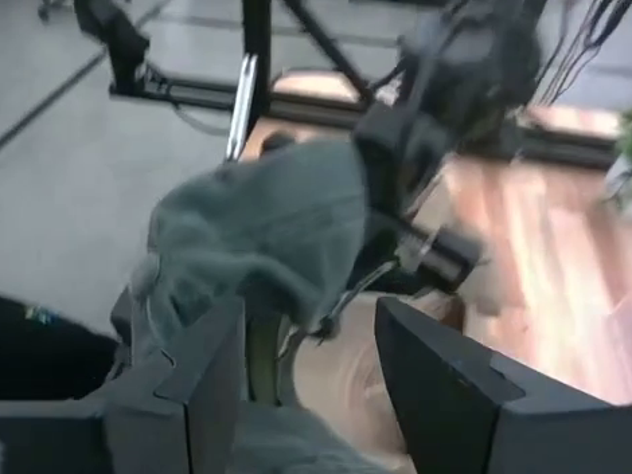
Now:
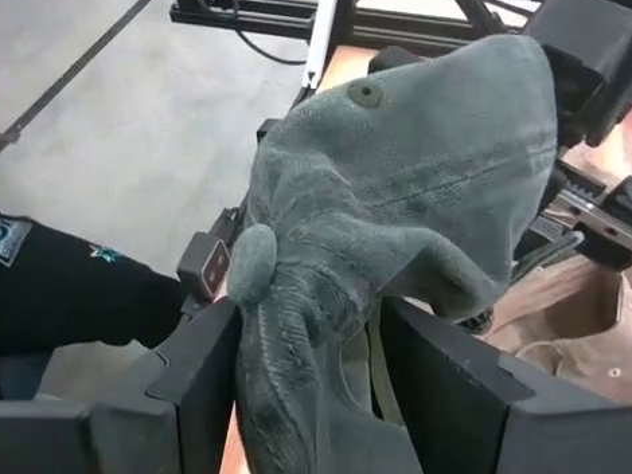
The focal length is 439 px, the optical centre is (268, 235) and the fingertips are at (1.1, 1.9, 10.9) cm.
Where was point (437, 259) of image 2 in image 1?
[274, 277]
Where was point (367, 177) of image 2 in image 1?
[229, 227]
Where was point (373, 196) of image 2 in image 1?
[233, 239]
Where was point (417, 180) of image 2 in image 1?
[262, 229]
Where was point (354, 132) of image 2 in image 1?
[217, 199]
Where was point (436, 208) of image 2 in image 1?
[276, 246]
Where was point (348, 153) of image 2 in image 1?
[215, 212]
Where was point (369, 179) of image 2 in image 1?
[230, 228]
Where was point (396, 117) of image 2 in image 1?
[245, 190]
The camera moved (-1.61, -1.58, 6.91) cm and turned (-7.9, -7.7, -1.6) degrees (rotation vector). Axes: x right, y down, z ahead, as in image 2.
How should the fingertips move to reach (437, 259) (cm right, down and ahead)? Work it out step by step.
In image 1: (274, 277)
Lens distortion: small
Without the rotation = (274, 277) rotated by (7.9, 7.7, 1.6) degrees = (333, 217)
Parallax in x = 333 - 437 = -104 px
Pixels from centre = 333 - 268 = 65 px
Depth = (focal length * move right - pixels from centre * move ahead) / parallax = (439 * (-1.61) - 65 * 6.91) / (-104) = (-706.79 - 449.15) / (-104) = -1155.94 / (-104) = 11.1 cm
Right of the camera = (x - centre x) * depth / focal length = (437 - 268) * 11.1 / 439 = 4.3 cm
Down from the camera = (y - centre y) * depth / focal length = (259 - 235) * 11.1 / 439 = 0.6 cm
Offset = (right, down, depth) - fingertips = (4.3, 0.6, 11.1) - (1.1, 1.9, 10.9) = (3.2, -1.3, 0.2) cm
Would the fingertips close on that exact spot? maybe
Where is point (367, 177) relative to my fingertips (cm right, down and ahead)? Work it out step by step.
In image 1: (229, 227)
Lens distortion: small
Without the rotation = (229, 227) rotated by (7.9, 7.7, 1.6) degrees = (289, 166)
Parallax in x = 289 - 367 = -78 px
Pixels from centre = 289 - 268 = 21 px
Depth = (focal length * move right - pixels from centre * move ahead) / parallax = (439 * (-1.61) - 21 * 6.91) / (-78) = (-706.79 - 145.11) / (-78) = -851.9 / (-78) = 10.9 cm
Right of the camera = (x - centre x) * depth / focal length = (367 - 268) * 10.9 / 439 = 2.5 cm
Down from the camera = (y - centre y) * depth / focal length = (177 - 235) * 10.9 / 439 = -1.4 cm
Offset = (right, down, depth) - fingertips = (2.5, -1.4, 10.9) - (1.1, 1.9, 10.9) = (1.4, -3.3, 0.0) cm
Would the fingertips close on that exact spot? no
